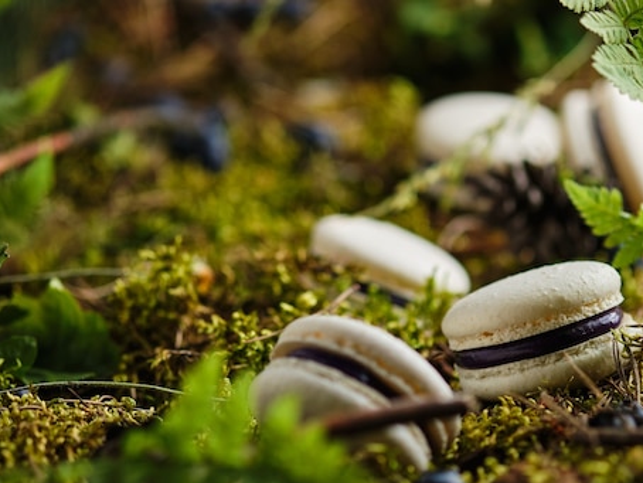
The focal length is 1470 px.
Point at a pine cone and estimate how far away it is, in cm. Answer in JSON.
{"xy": [533, 213], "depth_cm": 43.1}
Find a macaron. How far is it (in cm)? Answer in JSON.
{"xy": [356, 381], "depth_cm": 30.4}
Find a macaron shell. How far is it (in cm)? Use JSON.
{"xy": [376, 361], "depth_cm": 30.6}
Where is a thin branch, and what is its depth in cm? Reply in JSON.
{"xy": [397, 415], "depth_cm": 28.8}
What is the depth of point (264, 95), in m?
0.550
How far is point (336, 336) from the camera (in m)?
0.309
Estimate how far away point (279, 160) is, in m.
0.511
